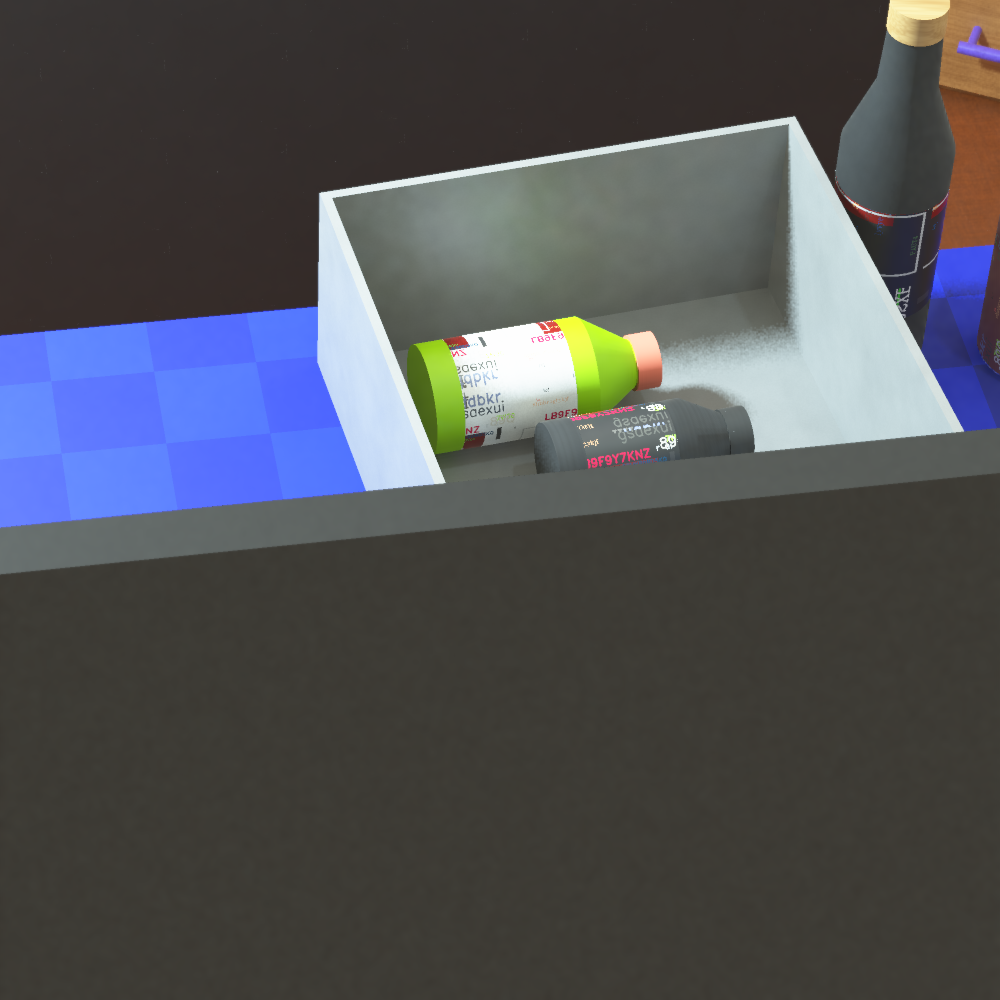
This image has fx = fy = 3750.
> So how far is point <592, 405> from point <392, 337>? [feet]
0.4 feet
> Next, the distance between point <662, 313> and the bottle located at <524, 379>. [feet]
0.5 feet
> What is the distance between the camera and point <592, 405>? [feet]
6.4 feet
